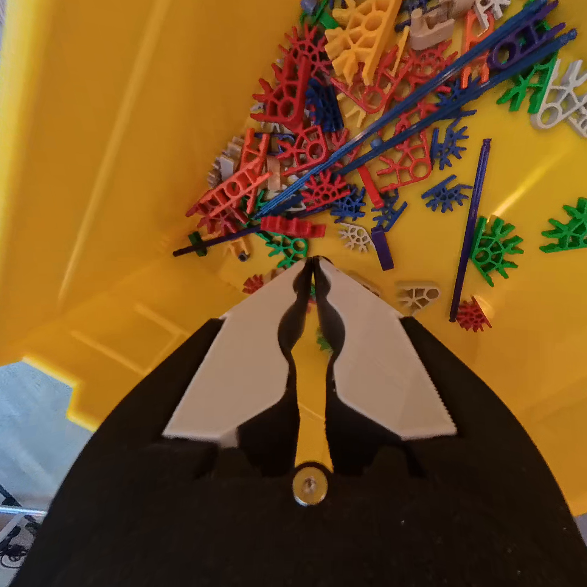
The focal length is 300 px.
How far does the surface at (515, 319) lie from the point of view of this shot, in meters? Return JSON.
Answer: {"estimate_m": 0.165}
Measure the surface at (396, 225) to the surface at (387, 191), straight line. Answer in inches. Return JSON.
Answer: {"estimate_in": 0.7}
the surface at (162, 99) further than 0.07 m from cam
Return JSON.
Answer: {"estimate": true}
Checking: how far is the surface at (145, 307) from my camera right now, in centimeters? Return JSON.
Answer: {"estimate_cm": 15.4}
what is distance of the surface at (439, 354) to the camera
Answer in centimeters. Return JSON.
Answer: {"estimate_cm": 8.1}
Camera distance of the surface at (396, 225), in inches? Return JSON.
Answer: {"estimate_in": 6.1}
